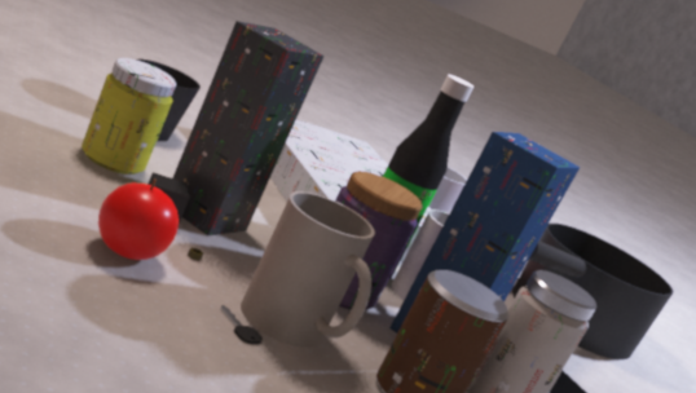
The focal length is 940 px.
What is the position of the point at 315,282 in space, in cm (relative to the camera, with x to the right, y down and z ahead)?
(-2.8, 7.2, 78.2)

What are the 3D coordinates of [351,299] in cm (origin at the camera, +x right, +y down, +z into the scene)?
(0.3, 10.1, 91.5)

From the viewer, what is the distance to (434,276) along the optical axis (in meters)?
0.780

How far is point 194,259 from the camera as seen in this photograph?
872 mm

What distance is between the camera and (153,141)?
39.19 inches

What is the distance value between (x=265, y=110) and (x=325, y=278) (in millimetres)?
204

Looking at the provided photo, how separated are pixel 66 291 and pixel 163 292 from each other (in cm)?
9.4

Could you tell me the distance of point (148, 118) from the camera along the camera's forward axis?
3.183 ft

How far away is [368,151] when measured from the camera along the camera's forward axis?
1336 millimetres

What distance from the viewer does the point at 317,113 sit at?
166.6 centimetres

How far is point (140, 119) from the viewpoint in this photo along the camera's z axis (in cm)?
96.6

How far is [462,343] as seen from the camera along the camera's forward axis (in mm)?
757

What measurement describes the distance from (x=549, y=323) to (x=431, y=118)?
0.307 metres
